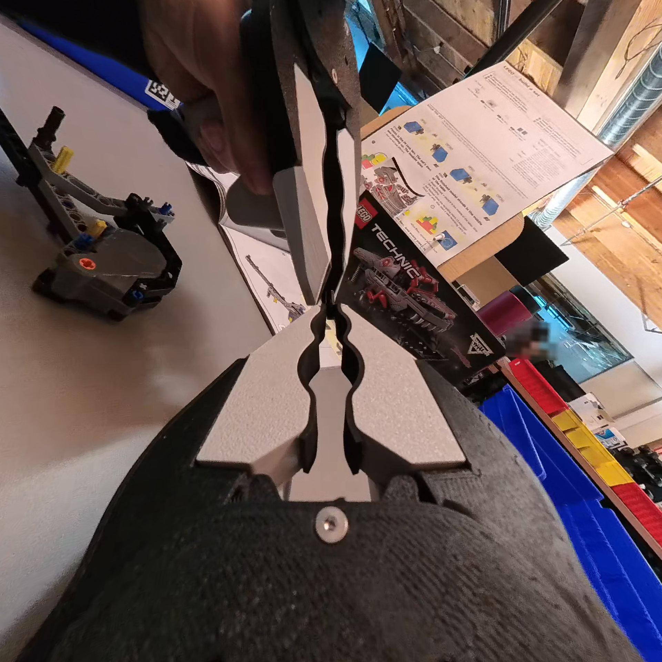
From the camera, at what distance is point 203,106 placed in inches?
5.93

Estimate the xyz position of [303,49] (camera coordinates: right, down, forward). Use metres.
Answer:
(-0.012, -0.125, 0.123)

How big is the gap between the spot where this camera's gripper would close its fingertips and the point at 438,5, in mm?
6969

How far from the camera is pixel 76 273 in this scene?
131mm

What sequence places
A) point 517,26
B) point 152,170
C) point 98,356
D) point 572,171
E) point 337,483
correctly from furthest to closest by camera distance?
1. point 517,26
2. point 572,171
3. point 152,170
4. point 337,483
5. point 98,356

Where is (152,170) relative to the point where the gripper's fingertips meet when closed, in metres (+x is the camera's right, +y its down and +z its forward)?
(-0.186, -0.152, 0.137)

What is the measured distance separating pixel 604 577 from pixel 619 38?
12.070 ft

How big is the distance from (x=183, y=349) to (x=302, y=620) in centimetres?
17.1

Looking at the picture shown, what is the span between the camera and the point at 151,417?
14.2 centimetres

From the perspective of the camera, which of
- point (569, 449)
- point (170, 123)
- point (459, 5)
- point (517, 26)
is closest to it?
point (170, 123)

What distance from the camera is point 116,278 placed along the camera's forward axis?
143mm

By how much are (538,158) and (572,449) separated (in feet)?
5.059

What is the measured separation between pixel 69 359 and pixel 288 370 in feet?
0.390

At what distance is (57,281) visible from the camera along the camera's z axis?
0.134m

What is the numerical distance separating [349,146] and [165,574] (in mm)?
196

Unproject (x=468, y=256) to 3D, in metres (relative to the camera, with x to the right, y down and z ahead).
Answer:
(0.224, -0.122, 0.453)

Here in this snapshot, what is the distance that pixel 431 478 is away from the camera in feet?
0.199

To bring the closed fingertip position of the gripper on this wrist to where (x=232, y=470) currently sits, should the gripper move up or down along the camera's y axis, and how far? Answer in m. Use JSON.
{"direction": "down", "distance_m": 0.046}

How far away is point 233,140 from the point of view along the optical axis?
0.135 meters

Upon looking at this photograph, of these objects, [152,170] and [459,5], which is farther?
[459,5]

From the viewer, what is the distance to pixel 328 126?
160 mm

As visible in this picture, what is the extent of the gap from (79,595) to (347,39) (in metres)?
0.237

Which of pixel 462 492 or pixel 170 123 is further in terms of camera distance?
pixel 170 123

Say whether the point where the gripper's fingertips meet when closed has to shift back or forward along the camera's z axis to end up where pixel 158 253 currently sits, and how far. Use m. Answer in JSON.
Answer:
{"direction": "forward", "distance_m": 0.021}

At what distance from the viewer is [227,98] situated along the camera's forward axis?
0.128m

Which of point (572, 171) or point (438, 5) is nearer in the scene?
point (572, 171)

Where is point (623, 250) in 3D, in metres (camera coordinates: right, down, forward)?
(5.248, -1.450, 4.983)
